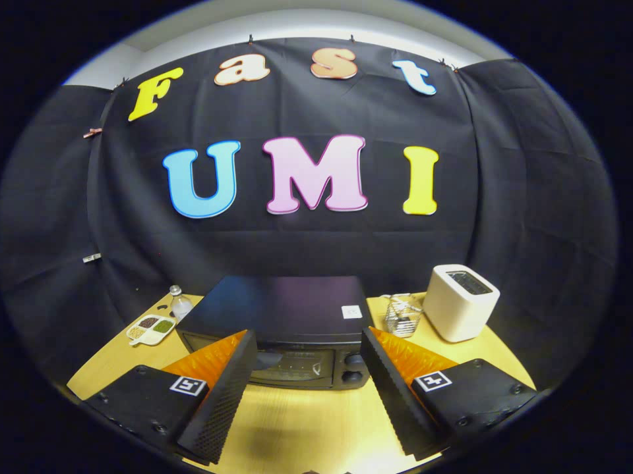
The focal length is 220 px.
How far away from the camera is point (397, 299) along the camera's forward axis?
1.772 ft

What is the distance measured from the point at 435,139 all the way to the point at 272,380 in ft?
3.501

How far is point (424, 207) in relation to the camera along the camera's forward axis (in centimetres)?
79.2

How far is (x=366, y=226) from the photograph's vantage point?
2.597 ft

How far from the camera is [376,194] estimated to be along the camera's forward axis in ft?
2.524

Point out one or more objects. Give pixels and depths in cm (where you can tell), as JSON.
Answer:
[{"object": "small clear bottle", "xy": [180, 303]}, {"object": "white divided dish", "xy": [150, 329], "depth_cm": 44.5}, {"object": "small white sticker", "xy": [351, 311], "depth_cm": 32.5}, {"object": "wooden worktop", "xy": [299, 421]}, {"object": "white slot toaster", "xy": [460, 301], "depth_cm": 37.8}, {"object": "wire basket", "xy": [403, 315]}]

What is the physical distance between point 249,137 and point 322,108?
0.304 m

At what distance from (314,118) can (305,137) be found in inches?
3.91

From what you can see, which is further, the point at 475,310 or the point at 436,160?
the point at 436,160

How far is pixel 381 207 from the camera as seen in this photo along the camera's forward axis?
780 millimetres

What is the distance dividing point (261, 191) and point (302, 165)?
7.13 inches

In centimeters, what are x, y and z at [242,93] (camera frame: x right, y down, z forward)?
(-27.8, -66.1, 63.7)

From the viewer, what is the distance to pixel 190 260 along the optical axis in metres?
0.759

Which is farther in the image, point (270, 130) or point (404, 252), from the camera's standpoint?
point (404, 252)

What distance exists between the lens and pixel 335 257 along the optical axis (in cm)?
80.7

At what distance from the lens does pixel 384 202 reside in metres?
0.777

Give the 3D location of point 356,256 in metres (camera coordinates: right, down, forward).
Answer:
(0.152, 0.084, 0.809)

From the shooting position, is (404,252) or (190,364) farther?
(404,252)
